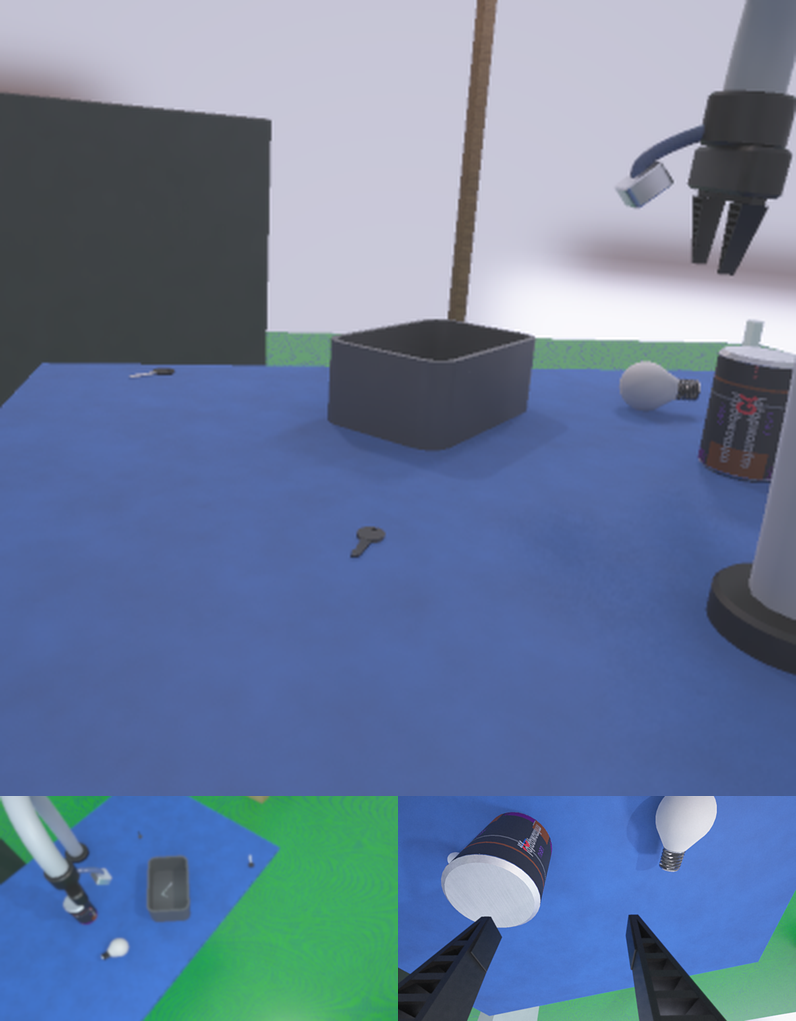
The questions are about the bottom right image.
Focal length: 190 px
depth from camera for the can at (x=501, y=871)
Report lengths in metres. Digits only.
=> 0.140
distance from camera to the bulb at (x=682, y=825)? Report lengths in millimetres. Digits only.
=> 183
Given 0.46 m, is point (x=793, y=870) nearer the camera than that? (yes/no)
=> Yes.
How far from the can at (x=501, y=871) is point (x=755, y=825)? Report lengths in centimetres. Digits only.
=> 30.0
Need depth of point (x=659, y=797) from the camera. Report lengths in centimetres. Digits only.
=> 21.5
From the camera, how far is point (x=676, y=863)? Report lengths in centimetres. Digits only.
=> 22.8
